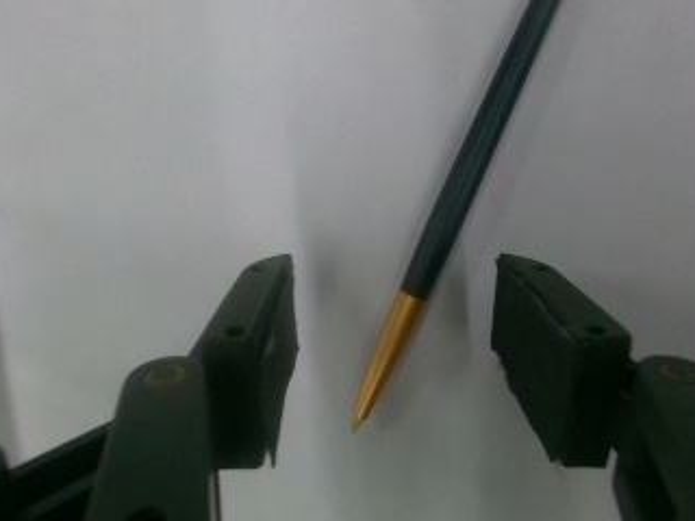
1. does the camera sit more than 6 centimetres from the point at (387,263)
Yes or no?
yes
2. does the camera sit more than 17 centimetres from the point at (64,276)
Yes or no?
no
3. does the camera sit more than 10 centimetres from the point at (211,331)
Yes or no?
no
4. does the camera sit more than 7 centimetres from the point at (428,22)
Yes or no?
yes
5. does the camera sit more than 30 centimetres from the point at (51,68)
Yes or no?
no
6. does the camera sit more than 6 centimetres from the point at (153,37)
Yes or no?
yes
